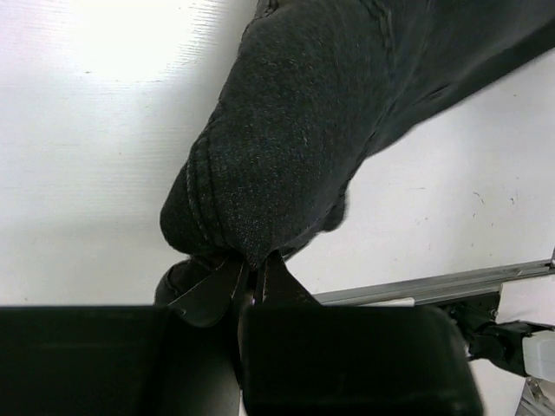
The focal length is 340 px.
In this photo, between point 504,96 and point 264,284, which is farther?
point 504,96

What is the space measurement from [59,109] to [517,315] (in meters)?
0.84

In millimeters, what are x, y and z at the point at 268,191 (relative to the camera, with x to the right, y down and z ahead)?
(-1, -8, 131)

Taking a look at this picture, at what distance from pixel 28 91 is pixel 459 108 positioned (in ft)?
1.79

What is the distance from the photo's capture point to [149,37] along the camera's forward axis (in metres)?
0.35

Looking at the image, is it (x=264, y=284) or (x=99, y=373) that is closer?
(x=99, y=373)

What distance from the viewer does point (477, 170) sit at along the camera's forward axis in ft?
1.79

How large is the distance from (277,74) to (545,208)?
694 mm

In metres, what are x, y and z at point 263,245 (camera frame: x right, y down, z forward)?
(-0.003, 0.013, 0.125)

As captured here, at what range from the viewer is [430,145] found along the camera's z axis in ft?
1.65

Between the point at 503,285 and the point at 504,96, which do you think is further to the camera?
the point at 503,285

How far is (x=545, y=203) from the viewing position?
61.9 cm

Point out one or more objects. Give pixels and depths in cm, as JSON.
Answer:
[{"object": "trousers", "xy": [286, 139], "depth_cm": 14.2}]

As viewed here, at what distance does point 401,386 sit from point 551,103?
72.1 cm

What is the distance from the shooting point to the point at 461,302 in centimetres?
60.7

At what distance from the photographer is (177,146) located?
0.39 m

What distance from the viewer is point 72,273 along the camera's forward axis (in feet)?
1.30

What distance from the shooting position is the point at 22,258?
0.38 metres
